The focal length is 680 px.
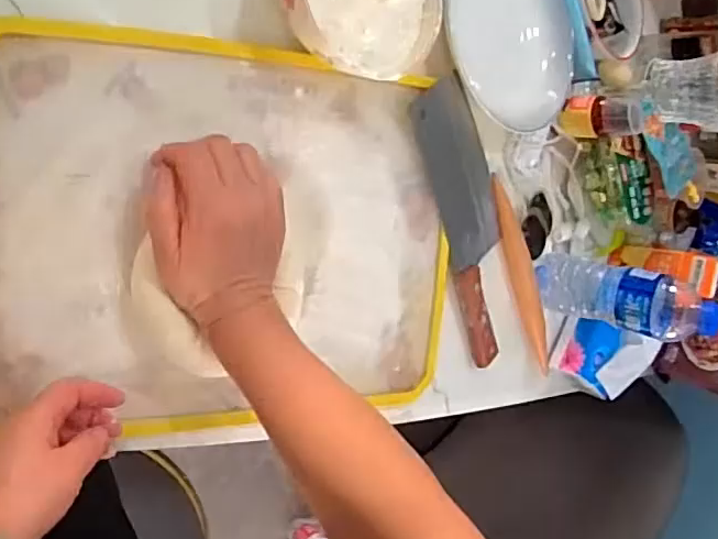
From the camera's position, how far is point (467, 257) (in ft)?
2.179

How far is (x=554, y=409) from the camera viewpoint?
1.098 m

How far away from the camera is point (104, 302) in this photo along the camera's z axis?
0.446m

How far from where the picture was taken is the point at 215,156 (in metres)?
0.431

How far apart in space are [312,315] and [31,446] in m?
0.272

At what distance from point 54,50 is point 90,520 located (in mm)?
404

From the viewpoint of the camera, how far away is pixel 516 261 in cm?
72.3

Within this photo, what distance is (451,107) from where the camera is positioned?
2.026 feet

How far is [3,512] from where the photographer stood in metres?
0.313

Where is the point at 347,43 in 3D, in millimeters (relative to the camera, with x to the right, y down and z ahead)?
(-1, -161, 474)

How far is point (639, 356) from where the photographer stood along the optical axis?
806 mm

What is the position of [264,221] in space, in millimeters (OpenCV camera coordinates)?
(-64, -32, 453)

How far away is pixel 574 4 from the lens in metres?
0.702

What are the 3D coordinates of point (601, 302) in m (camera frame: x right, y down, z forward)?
(0.269, 0.035, 0.701)
